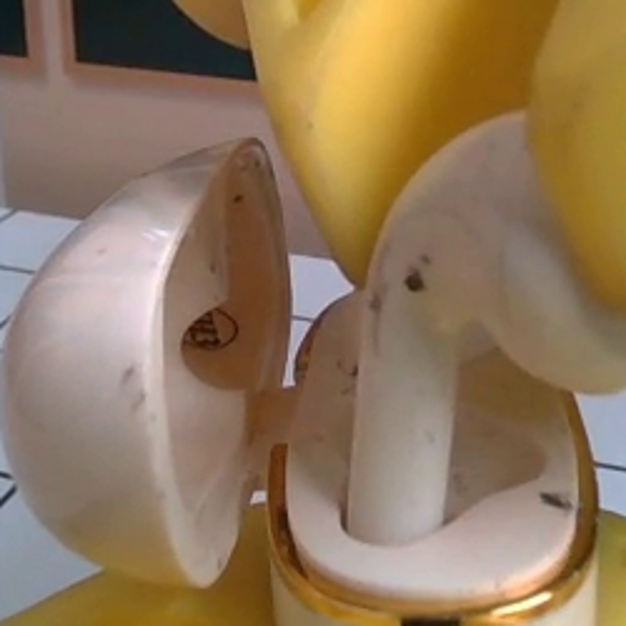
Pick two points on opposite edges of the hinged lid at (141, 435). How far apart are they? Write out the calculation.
True size ≈ 3.1 cm
Endpoints: (138, 578), (148, 175)
Size in pixels = √((148 − 138)² + (578 − 175)²) = 403 px
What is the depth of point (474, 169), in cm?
5.2
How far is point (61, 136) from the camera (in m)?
0.824
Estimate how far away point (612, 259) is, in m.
0.050
